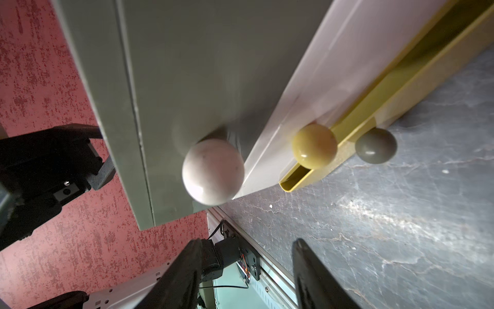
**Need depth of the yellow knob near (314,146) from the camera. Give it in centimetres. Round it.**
Estimated at 11 cm.

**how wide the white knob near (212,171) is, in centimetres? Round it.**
3 cm, roughly.

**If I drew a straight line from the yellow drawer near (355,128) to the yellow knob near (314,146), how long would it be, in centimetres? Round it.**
They're about 5 cm apart.

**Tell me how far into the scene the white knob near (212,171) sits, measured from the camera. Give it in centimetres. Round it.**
7 cm from the camera.

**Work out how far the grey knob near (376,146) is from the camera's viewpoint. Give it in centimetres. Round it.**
About 14 cm from the camera.

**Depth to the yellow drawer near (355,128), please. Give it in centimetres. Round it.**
Looks like 13 cm.

